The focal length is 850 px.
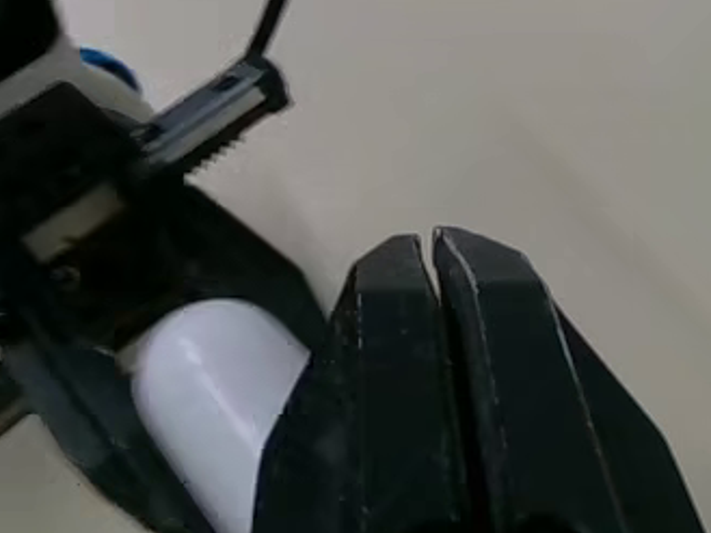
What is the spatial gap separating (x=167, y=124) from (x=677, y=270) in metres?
0.152

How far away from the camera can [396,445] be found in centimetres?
6.3

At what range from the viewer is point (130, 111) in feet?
0.633

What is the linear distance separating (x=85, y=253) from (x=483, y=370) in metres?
0.122

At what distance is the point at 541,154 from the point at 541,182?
0.045 feet

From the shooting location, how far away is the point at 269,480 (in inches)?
2.58

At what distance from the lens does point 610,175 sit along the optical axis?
0.277 m

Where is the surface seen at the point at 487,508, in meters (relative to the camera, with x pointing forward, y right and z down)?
(0.064, 0.010, 0.017)

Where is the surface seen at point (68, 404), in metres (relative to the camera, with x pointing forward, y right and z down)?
(0.140, -0.046, 0.022)

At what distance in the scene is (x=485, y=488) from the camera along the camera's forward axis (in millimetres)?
64

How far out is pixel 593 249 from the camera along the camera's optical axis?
0.262m

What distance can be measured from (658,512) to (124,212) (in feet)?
0.433

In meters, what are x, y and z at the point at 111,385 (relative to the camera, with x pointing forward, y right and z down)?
(0.140, -0.040, 0.019)

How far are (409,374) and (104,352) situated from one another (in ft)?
0.326

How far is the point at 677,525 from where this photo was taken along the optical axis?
0.206 feet

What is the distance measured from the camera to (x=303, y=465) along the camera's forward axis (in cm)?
6.5

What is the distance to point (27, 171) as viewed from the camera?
0.164 metres
